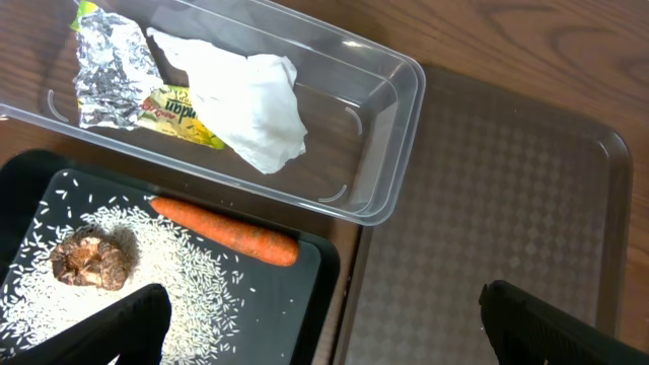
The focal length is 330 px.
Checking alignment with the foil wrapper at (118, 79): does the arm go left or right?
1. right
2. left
2. left
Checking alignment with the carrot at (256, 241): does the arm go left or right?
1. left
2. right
1. left
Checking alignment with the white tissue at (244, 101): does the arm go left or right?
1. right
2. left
2. left
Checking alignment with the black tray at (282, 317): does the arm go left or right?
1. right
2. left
2. left
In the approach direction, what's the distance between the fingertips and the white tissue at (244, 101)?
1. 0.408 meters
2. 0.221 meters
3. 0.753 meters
2. 0.221 meters
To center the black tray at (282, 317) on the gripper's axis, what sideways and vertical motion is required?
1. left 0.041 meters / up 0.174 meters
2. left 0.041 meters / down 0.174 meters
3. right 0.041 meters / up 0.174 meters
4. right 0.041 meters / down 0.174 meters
2. left 0.041 meters / down 0.174 meters
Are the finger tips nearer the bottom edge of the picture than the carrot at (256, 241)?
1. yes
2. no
1. yes
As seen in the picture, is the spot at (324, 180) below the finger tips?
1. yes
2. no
2. no
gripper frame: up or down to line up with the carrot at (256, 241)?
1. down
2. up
1. down
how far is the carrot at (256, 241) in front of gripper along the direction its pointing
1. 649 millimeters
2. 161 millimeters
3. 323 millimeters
2. 161 millimeters
